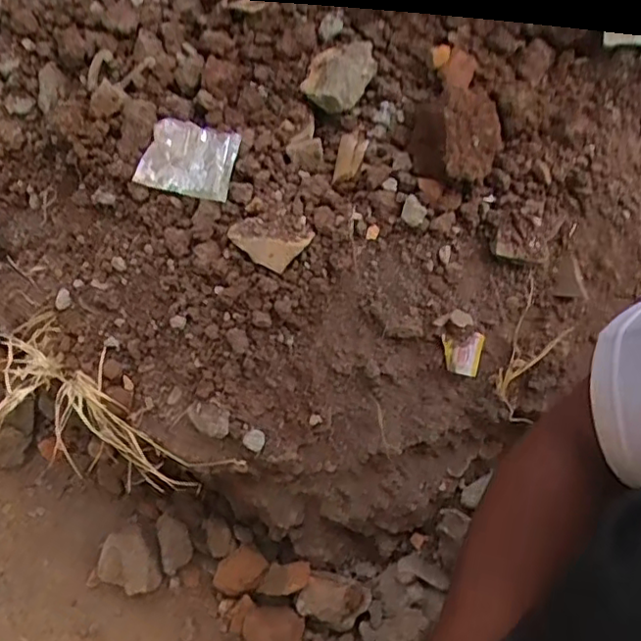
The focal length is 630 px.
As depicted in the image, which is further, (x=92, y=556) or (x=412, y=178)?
(x=92, y=556)

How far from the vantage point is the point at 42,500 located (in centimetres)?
69.7

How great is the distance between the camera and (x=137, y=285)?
1.715 feet

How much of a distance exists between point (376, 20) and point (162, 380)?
1.172 ft

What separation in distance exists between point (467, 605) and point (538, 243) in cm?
26.2

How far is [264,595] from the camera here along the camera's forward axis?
0.62 m

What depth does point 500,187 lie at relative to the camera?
47.2 centimetres

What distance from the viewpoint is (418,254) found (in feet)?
1.57

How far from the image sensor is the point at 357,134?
503mm

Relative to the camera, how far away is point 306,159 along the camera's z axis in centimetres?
50.1

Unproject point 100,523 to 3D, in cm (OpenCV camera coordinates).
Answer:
(-24.2, 22.3, 69.0)

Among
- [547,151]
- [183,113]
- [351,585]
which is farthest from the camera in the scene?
[351,585]

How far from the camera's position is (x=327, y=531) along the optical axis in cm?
60.8

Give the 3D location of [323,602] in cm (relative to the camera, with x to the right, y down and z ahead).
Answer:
(0.3, 26.8, 59.7)

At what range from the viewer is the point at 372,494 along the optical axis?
1.859 feet

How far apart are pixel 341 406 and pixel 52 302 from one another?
27.5cm

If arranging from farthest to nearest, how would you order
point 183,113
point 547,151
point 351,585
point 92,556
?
point 92,556 → point 351,585 → point 183,113 → point 547,151

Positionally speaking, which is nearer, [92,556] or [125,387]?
[125,387]

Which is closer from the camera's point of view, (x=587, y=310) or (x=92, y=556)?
(x=587, y=310)

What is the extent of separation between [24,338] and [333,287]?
294 millimetres

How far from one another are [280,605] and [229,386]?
0.818ft

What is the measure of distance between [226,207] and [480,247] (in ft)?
0.66

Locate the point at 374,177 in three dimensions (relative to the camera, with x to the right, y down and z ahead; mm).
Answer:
(41, -108, 478)
